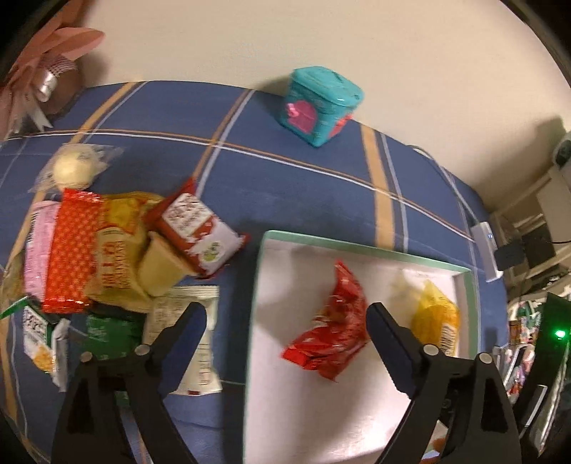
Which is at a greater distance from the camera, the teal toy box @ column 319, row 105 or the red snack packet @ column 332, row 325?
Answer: The teal toy box.
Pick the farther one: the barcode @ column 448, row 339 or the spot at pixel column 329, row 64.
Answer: The spot at pixel column 329, row 64.
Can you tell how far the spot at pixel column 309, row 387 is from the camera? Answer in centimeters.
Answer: 15.9 centimeters.
